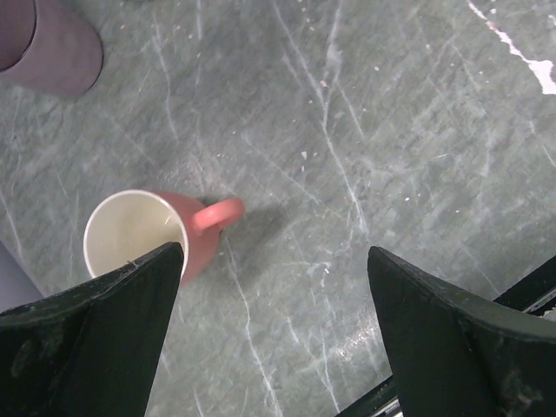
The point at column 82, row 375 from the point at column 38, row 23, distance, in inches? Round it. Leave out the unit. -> 12
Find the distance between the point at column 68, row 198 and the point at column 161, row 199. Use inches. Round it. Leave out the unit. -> 8
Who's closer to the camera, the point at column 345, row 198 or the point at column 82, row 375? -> point at column 82, row 375
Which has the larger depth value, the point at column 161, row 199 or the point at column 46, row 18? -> point at column 46, row 18
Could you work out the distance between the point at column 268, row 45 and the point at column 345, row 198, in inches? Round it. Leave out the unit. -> 6
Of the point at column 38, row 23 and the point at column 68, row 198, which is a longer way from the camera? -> point at column 68, row 198
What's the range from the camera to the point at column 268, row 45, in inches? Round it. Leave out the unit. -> 13
